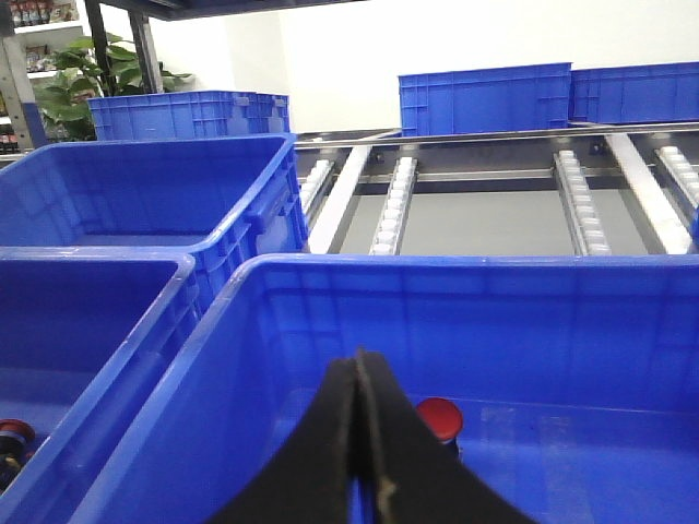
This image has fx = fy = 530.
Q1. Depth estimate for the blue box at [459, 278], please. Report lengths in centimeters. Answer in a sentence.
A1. The camera sees the blue box at [459, 278] at a depth of 43.9 centimeters.

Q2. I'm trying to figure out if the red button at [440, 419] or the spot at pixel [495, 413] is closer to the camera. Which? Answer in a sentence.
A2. Between the spot at pixel [495, 413] and the red button at [440, 419], the nearer to the camera turns out to be the red button at [440, 419].

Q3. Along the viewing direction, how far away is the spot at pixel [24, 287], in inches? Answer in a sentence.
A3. The spot at pixel [24, 287] lies at roughly 21.4 inches from the camera.

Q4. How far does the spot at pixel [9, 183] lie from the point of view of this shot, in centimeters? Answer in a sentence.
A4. The estimated depth of the spot at pixel [9, 183] from the camera is 77.7 centimeters.

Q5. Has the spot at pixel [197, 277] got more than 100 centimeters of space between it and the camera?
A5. nope

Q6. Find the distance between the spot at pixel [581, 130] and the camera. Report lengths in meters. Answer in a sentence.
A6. Seen from the camera, the spot at pixel [581, 130] lies at a depth of 1.021 meters.

